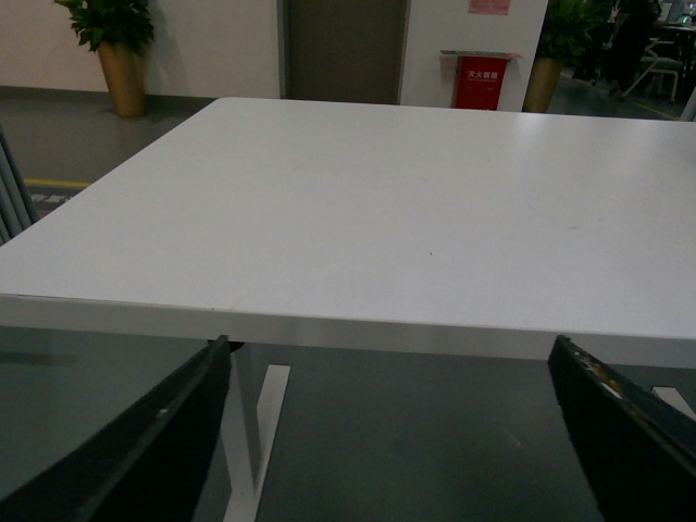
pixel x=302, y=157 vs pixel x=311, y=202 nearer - pixel x=311, y=202
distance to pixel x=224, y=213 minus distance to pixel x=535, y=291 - 8.9 centimetres
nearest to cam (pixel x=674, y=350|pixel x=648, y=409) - pixel x=648, y=409
